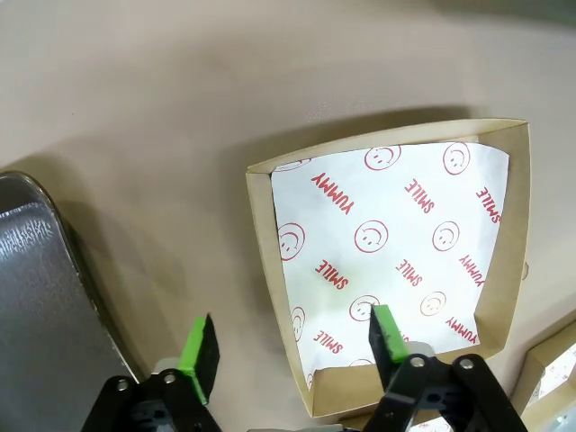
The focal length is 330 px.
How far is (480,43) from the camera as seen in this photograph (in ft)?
0.442

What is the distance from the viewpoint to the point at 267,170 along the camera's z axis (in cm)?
13.9

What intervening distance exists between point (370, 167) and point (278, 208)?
4.7cm

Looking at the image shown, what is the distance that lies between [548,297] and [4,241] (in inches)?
15.15

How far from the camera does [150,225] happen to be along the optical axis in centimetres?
15.0

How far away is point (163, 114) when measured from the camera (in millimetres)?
135

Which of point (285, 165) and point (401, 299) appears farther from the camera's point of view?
point (401, 299)

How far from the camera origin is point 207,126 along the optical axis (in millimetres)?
139

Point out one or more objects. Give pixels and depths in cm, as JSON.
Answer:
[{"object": "large brown tray", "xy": [37, 270], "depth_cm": 14.9}, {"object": "empty lined box", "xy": [386, 234], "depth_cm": 16.3}]

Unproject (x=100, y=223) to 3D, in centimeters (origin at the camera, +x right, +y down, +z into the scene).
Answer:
(-9.5, 0.2, 14.7)

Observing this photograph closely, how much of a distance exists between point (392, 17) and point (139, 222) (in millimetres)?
158

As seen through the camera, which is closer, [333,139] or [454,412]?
[454,412]

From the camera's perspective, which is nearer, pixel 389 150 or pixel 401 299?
pixel 389 150

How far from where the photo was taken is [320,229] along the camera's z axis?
15.8 cm

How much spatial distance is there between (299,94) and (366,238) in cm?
7.8

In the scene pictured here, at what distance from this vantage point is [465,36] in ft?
0.437

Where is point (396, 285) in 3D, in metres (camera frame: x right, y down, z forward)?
(0.061, 0.036, 0.173)

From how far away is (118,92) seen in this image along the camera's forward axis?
129mm
